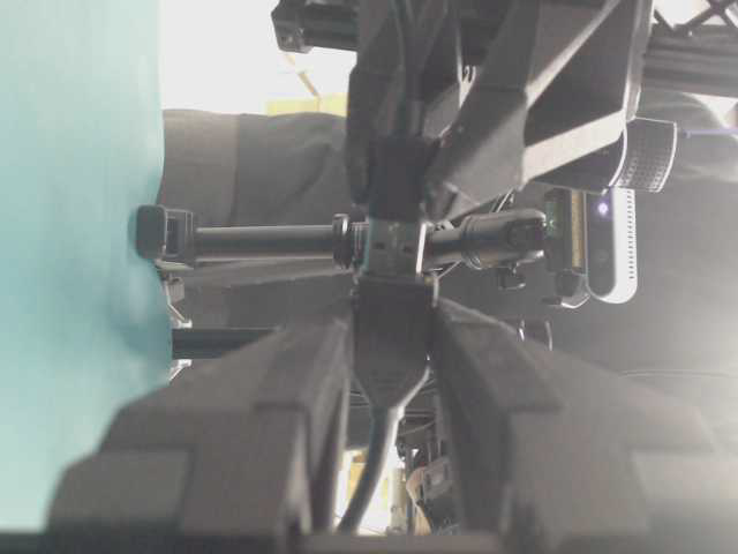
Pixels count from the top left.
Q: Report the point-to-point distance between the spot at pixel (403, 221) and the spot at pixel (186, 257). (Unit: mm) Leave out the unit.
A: 377
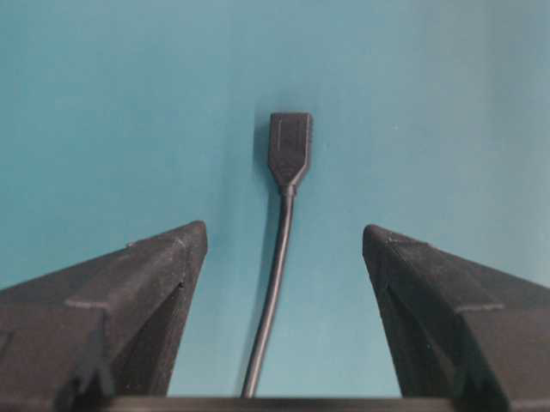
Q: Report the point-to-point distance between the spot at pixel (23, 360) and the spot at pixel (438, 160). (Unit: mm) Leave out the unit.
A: 202
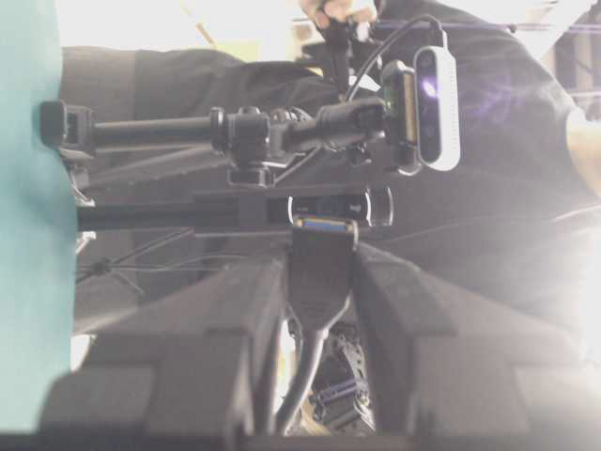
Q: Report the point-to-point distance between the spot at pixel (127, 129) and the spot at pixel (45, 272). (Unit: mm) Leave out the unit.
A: 144
